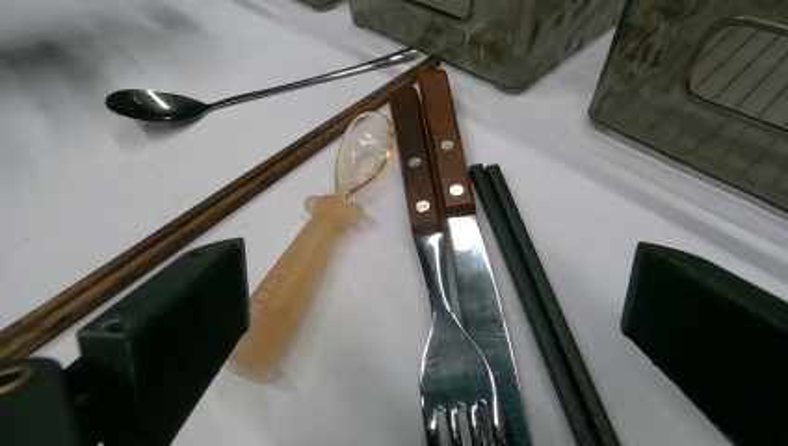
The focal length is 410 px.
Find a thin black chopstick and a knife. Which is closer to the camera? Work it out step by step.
Thin black chopstick: pixel (580, 404), depth: about 12.1 cm
Knife: pixel (476, 290), depth: about 14.8 cm
Compare the depths: 12.1 < 14.8
Closer to the camera: thin black chopstick
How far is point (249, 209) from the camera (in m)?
0.188
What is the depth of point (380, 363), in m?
0.137
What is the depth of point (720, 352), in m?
0.069
